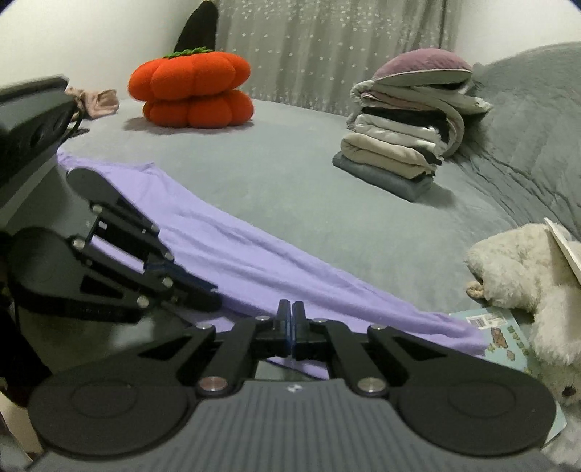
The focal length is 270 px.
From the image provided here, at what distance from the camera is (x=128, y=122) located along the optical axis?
27.31 inches

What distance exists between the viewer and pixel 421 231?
1.222ft

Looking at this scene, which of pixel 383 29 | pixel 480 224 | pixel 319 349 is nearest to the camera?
pixel 319 349

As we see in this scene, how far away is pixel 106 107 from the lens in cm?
78.7

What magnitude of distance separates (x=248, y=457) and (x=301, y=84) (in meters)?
2.643

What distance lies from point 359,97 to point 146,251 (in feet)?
3.593

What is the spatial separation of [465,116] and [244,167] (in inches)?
44.26

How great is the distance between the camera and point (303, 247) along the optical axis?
286 millimetres

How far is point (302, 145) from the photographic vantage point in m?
0.681

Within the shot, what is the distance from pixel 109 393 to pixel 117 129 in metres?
0.811

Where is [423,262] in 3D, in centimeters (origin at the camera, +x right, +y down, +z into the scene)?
(15.8, 2.7, 30.2)

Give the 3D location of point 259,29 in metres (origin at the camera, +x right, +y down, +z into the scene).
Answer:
(-0.336, -2.063, 2.034)

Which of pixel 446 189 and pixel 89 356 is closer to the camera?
pixel 89 356

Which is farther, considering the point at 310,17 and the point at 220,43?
the point at 220,43

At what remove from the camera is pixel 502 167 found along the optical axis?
0.653 metres

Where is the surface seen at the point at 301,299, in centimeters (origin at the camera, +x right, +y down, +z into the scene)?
(0.6, 4.7, 21.5)

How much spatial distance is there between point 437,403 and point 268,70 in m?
2.759

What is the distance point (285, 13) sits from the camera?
190.0 centimetres

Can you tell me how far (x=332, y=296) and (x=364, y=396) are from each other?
16.6 cm

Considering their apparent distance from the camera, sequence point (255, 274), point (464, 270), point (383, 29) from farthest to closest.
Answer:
point (383, 29), point (464, 270), point (255, 274)

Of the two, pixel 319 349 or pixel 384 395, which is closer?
pixel 384 395

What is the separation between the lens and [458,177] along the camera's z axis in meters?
0.718

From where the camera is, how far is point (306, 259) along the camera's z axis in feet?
0.841
